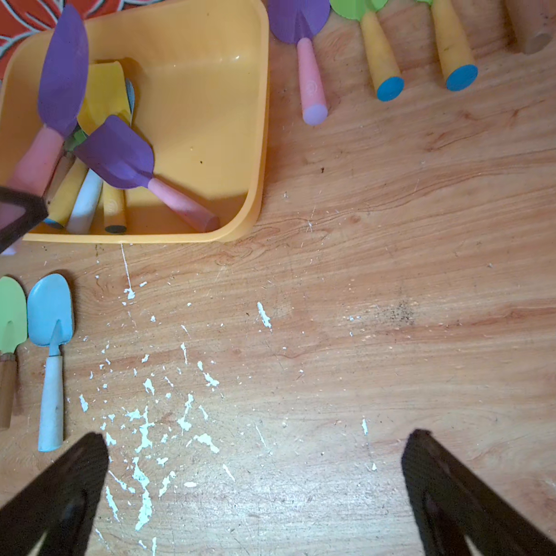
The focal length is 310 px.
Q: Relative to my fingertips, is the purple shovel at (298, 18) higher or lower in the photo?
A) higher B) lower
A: A
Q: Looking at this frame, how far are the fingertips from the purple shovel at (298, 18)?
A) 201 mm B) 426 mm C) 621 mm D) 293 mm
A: B
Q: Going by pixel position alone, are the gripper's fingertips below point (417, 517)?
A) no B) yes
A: A
